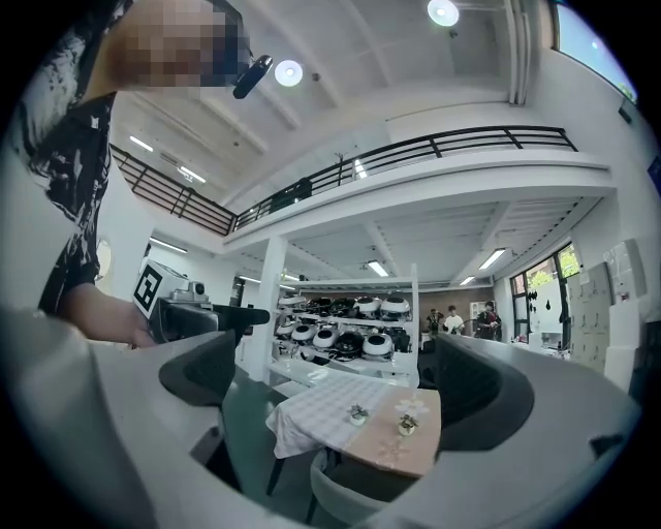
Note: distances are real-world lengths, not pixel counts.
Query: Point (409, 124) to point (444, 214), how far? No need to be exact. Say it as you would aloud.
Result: two hundred eleven centimetres
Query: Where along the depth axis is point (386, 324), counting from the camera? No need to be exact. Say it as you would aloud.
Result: one hundred thirty-eight centimetres
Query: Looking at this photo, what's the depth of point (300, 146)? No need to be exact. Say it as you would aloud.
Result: three hundred ninety-two centimetres
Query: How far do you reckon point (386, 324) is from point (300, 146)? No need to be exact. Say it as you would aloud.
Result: four hundred eighty-eight centimetres
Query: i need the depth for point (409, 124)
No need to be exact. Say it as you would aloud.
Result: two hundred forty-one centimetres
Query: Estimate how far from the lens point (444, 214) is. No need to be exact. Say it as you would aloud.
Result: two hundred eight centimetres
